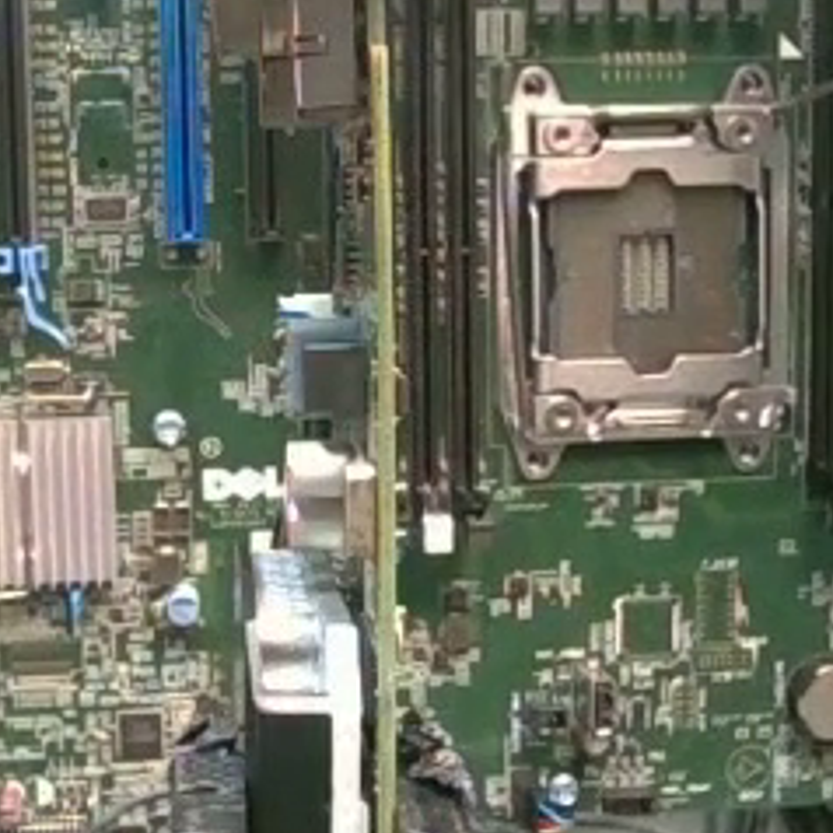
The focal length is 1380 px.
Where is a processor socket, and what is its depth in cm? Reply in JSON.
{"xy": [645, 211], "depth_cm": 34.3}
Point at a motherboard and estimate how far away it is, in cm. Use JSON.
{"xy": [78, 299], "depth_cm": 33.6}
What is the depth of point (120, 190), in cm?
33.6
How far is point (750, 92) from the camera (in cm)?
34.4
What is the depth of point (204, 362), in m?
0.342
